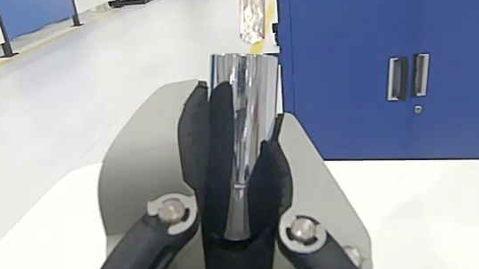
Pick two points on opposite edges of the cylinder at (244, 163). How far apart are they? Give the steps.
Real span ≈ 4.7 cm
Opposite edges: (244, 54), (244, 239)
Span in pixels = 239 - 54 = 185 px
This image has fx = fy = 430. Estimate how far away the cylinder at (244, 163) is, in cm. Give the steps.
Distance from the camera = focal length × real span / span in pixels = 430 × 4.7 / 185 = 10.9 cm
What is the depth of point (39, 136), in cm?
227.6
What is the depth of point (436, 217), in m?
0.439
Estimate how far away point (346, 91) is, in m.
1.078
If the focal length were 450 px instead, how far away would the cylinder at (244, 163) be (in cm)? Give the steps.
Distance from the camera = focal length × real span / span in pixels = 450 × 4.7 / 185 = 11.4 cm
